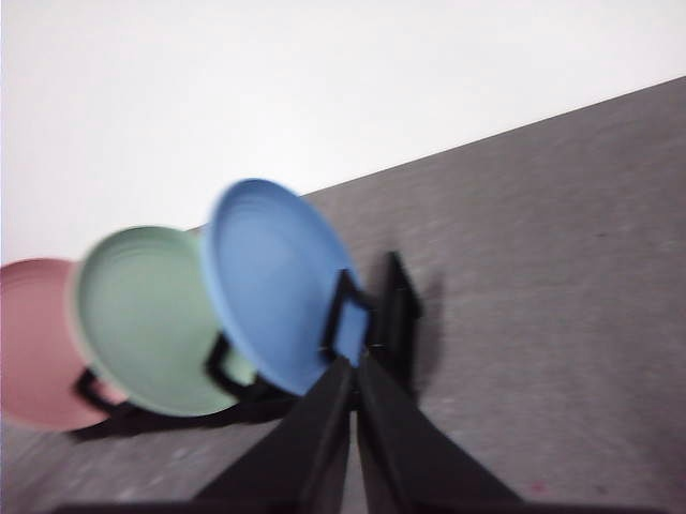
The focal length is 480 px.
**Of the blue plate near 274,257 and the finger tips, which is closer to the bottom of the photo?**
The finger tips.

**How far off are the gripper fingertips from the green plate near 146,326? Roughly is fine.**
15 in.

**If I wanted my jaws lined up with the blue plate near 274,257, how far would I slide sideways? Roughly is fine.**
Left 3 in.

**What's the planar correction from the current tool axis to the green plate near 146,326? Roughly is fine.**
Left 8 in, down 6 in.

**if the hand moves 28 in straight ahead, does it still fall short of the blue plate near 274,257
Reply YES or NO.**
NO.

